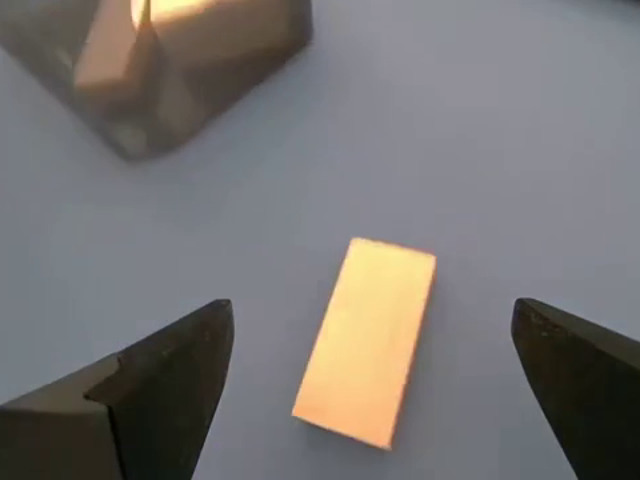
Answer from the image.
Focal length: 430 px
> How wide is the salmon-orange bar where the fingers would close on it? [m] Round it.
0.03
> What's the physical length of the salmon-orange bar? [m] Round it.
0.06
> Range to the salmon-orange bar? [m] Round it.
0.13
